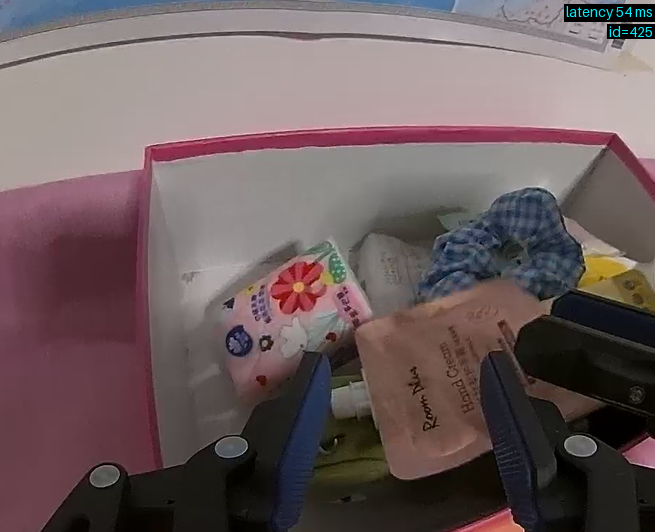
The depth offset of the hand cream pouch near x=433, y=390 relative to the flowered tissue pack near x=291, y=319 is -67 millimeters.
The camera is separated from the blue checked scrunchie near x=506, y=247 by 206 millimeters.
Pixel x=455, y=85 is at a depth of 259 millimeters.
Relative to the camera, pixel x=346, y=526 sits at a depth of 177 millimeters.
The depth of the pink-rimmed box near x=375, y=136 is 211 millimeters.
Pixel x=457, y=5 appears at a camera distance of 215 millimeters.
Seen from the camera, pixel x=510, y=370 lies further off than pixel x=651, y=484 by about 43 millimeters.
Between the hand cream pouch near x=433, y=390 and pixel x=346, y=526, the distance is 94 millimeters.
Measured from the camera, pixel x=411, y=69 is 246 millimeters away.
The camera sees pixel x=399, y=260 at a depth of 245 millimeters.
